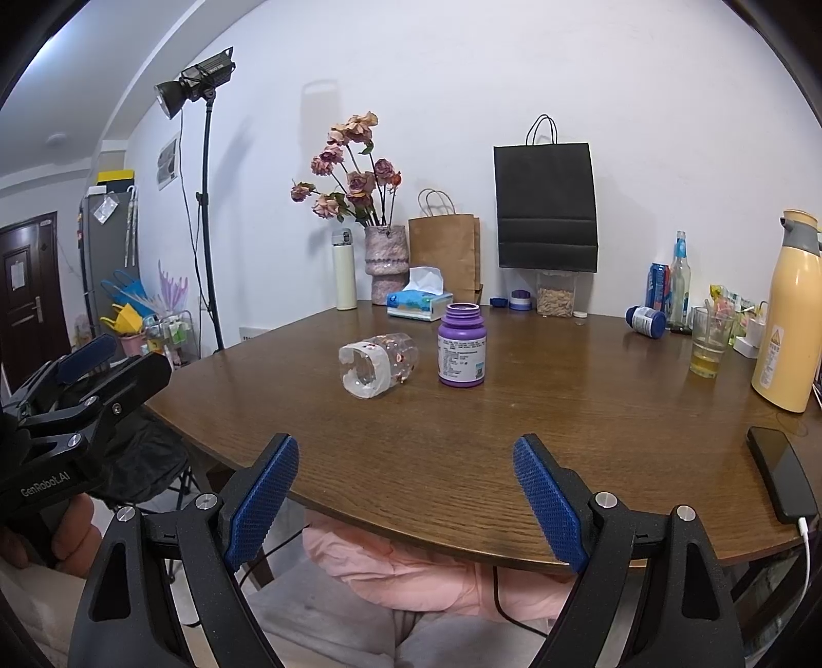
If the black bag at (546, 205) and the purple open-topped jar were moved into a crowded drawer, which would need the larger clear patch, the black bag at (546, 205) or the purple open-topped jar?
The black bag.
Is the statement that the purple open-topped jar outsizes the black bag at (546, 205) in real life untrue?
Yes.
After mirroring the image left-to-right, is the black bag at (546, 205) on the left or right side?
Left.
